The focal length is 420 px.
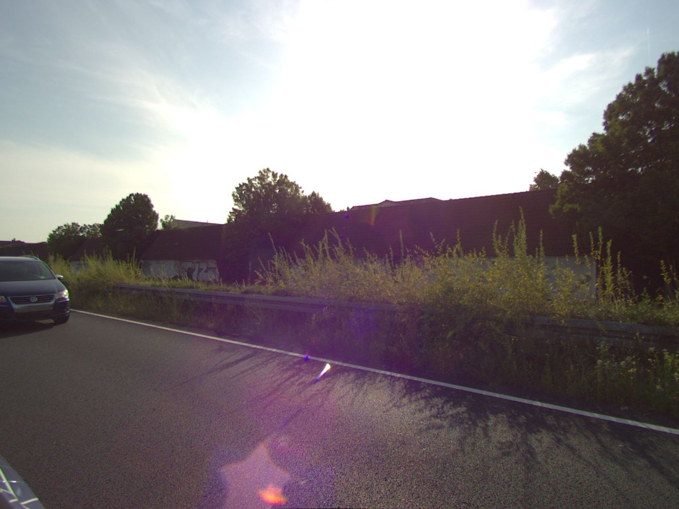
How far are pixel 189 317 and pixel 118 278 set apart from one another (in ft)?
20.9

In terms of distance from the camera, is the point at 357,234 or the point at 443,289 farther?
the point at 357,234

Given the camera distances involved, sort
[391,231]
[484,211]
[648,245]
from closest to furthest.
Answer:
[648,245] < [484,211] < [391,231]

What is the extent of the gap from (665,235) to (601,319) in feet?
54.9

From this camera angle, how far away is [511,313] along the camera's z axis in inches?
227

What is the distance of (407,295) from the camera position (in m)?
6.90

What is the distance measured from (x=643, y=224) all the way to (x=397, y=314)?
54.2 feet

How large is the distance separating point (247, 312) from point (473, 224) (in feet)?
70.2

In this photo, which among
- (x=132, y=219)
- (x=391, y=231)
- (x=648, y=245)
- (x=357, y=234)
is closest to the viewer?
(x=648, y=245)

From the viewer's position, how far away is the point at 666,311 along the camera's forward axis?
498 cm

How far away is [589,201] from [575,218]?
1886mm

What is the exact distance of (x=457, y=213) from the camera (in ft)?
96.8

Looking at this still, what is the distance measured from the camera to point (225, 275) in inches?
1730

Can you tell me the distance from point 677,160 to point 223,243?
32851 millimetres

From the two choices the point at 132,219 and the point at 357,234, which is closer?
the point at 357,234

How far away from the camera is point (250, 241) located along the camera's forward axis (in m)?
37.0

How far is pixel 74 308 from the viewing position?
13.5 m

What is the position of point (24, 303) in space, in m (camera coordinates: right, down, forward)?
(-8.10, 1.21, 10.71)

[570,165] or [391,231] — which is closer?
[570,165]

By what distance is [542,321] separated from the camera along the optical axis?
5834 mm

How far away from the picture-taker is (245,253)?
37.3 metres

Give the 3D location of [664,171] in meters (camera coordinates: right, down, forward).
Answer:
(13.02, -3.22, 17.24)

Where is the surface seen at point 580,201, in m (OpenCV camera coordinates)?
(12.20, -2.64, 21.77)
